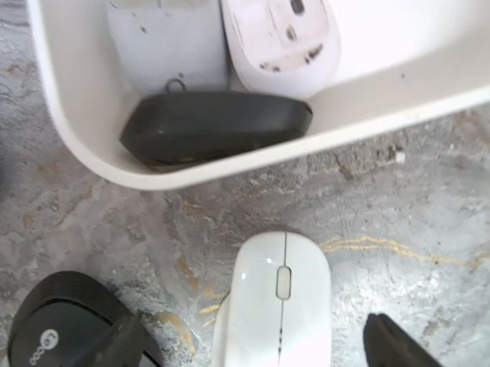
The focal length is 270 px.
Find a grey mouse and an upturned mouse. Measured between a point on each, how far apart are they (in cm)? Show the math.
Grey mouse: pixel (161, 5), depth ≈ 14.2 cm
Upturned mouse: pixel (279, 18), depth ≈ 14.5 cm
Difference across the image ≈ 6.2 cm
Depth difference = 14.5 − 14.2 = 0.3 cm
Distance = √(difference across the image² + depth difference²) = √(6.2² + 0.3²) = 6.2 cm
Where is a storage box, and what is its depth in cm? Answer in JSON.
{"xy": [461, 31], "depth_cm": 17.2}
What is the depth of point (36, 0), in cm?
12.1
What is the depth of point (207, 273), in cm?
17.4
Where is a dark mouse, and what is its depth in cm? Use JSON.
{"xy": [216, 124], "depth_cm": 11.9}
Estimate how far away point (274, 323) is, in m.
0.144
